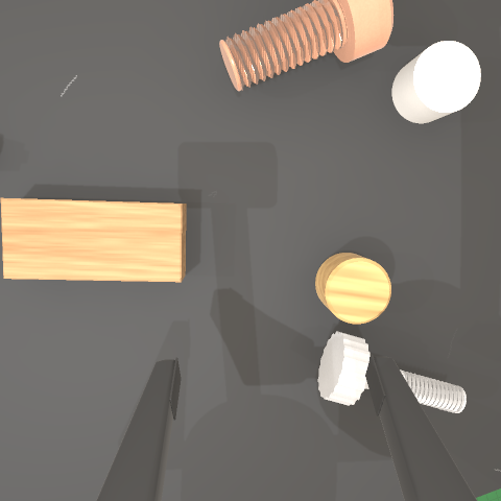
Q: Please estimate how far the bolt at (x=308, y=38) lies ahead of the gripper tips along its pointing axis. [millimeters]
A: About 77 millimeters.
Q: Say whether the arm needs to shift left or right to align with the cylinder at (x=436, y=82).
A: I'm going with right.
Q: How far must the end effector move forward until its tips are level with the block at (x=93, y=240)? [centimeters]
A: The block at (x=93, y=240) is 4.2 centimeters ahead.
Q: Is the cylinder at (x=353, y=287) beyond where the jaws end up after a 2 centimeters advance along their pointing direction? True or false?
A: true
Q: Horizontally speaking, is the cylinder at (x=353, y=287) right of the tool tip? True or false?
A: true
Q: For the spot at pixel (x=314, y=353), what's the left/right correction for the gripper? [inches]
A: I'd say 0.9 inches right.
